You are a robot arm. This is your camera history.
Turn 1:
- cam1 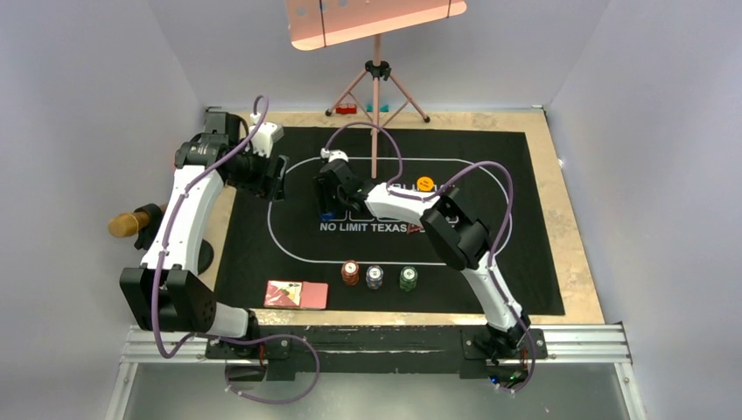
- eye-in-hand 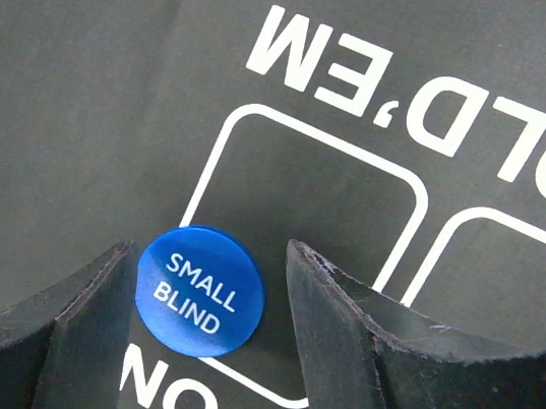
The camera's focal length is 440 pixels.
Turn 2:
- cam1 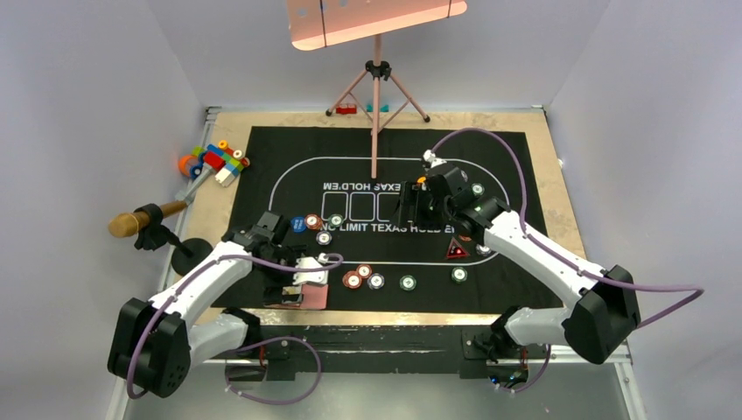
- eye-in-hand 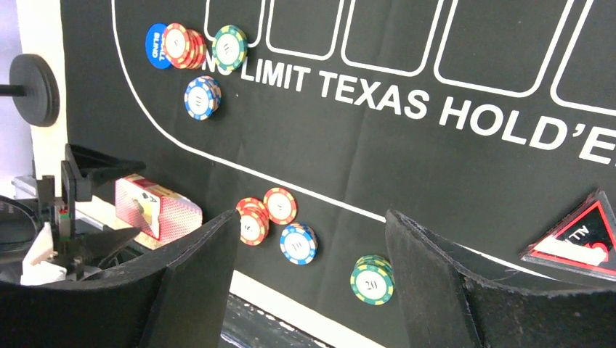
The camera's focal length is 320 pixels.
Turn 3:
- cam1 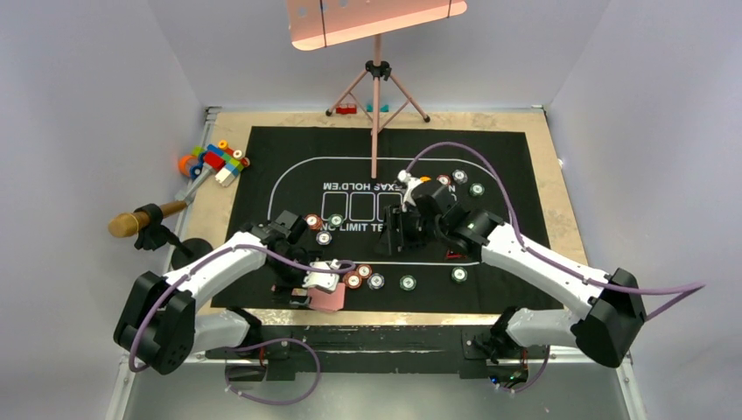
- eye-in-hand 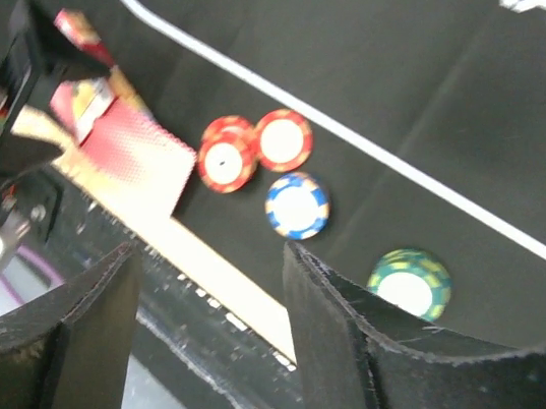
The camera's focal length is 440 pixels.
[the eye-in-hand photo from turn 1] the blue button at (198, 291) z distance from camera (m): 0.158
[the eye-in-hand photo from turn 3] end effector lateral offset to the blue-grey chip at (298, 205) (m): 0.056 right
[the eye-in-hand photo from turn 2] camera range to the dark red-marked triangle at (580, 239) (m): 0.218
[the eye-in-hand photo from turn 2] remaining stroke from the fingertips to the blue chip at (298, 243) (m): 0.087
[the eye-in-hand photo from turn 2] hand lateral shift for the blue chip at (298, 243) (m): 0.014 left
